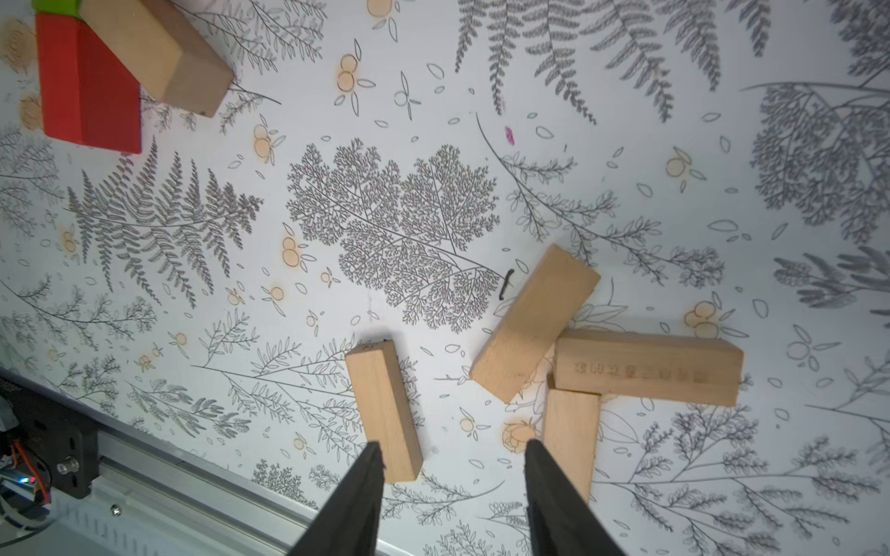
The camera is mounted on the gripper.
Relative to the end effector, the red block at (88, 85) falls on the left.
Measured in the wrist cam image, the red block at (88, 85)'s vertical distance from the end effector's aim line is 10.0 centimetres up.
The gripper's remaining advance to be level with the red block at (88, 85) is 13.0 centimetres.
